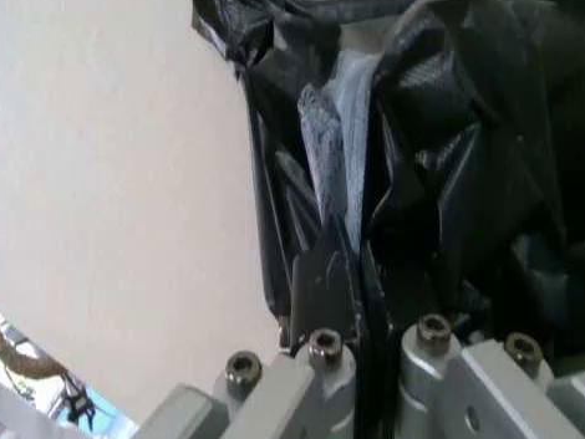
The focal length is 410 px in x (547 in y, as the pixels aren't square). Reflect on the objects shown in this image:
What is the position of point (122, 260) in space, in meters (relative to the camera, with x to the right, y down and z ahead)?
(-0.185, 0.033, 0.444)

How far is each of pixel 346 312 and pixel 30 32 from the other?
35.4cm

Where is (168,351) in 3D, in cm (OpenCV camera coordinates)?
(-15.5, 12.4, 50.8)

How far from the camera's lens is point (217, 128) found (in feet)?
1.09

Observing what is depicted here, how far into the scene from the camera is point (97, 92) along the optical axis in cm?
34.8

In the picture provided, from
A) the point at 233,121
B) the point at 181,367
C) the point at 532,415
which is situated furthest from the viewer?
the point at 181,367

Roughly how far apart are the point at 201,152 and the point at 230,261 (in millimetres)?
93

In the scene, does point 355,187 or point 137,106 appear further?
point 137,106

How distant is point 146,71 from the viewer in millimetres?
325

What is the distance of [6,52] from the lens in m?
0.35

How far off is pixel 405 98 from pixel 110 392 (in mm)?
612

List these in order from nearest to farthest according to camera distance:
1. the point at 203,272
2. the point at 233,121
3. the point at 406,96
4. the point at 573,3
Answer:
the point at 406,96 < the point at 573,3 < the point at 233,121 < the point at 203,272

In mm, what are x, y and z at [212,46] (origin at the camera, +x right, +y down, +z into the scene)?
(-59, -95, 300)

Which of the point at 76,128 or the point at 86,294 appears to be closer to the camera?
the point at 76,128

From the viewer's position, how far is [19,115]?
1.257 feet

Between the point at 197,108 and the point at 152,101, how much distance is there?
0.131ft

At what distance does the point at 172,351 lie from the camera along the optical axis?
50.6 cm

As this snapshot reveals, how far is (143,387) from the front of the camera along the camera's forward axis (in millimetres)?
567

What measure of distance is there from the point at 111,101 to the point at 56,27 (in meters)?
0.06

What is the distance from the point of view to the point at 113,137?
1.202 ft

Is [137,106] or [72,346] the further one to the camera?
[72,346]

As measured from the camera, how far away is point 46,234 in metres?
0.46

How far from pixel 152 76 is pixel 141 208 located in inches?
4.41
